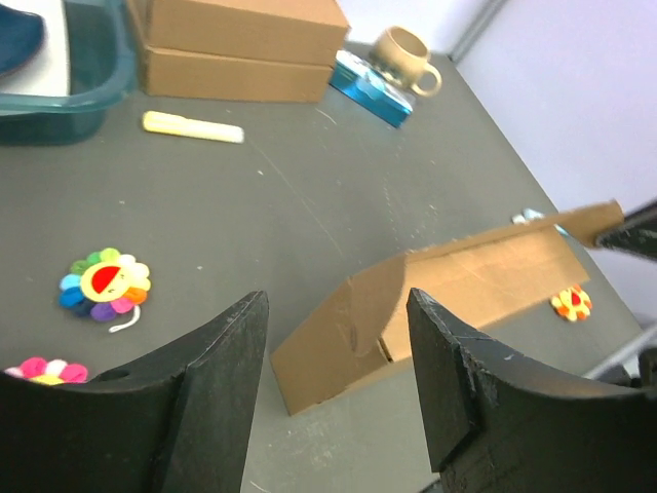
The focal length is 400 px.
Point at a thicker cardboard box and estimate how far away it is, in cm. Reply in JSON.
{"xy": [487, 276], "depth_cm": 31.4}
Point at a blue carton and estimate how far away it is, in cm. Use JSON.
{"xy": [354, 77], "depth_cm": 66.2}
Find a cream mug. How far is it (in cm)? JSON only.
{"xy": [400, 55], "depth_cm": 66.3}
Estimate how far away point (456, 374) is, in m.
0.087
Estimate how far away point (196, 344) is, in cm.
9.3
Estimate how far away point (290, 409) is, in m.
0.376
